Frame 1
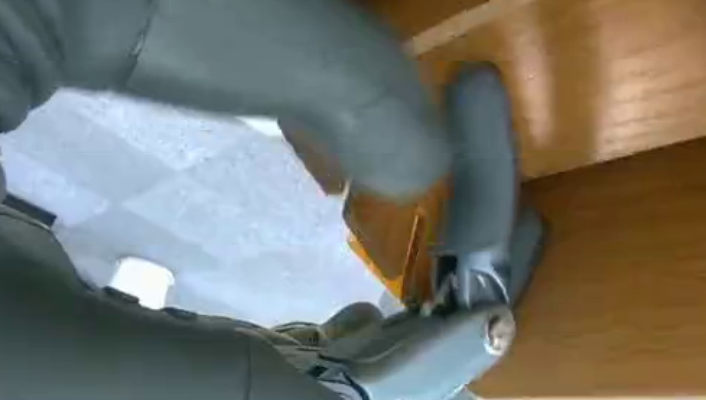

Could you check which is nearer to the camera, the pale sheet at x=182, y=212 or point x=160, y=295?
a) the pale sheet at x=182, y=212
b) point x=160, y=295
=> a)
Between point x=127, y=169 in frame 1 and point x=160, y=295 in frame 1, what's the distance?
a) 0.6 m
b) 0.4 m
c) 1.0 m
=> c)
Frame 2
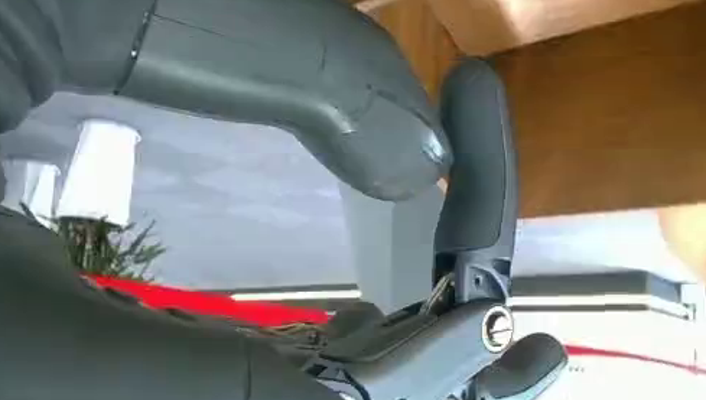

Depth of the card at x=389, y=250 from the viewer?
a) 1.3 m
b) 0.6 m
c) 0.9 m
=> a)
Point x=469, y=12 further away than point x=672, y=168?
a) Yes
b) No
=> a)
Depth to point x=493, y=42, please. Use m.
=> 0.2 m
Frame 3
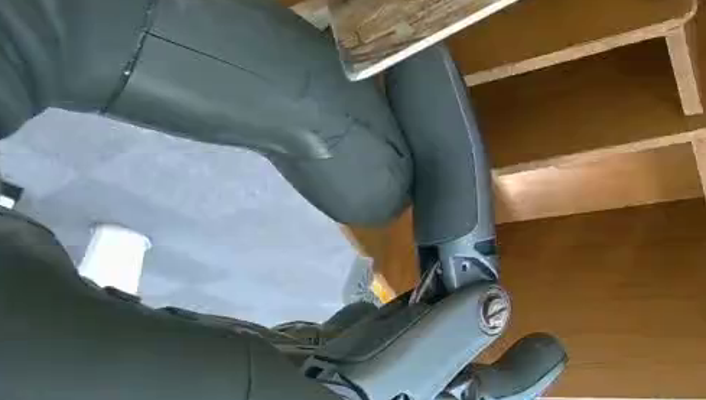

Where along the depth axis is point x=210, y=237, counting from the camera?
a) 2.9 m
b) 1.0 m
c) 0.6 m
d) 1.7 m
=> a)
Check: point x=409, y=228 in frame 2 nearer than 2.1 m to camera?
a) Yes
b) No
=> a)
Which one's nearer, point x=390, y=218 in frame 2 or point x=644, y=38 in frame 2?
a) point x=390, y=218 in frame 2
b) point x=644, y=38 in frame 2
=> b)
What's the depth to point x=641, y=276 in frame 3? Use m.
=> 0.2 m
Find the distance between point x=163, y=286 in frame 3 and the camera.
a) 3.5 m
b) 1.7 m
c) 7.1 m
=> a)
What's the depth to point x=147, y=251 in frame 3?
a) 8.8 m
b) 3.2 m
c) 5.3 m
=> b)
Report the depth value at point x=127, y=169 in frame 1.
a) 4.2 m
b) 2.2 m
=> b)
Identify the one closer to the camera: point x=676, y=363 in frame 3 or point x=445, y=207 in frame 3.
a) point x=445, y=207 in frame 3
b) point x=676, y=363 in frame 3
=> a)
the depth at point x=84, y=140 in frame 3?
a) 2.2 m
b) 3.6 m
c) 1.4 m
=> a)
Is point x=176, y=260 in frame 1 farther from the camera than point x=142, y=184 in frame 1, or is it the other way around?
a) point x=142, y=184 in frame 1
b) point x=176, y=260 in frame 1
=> b)
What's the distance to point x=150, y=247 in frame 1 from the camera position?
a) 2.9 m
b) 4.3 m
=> a)
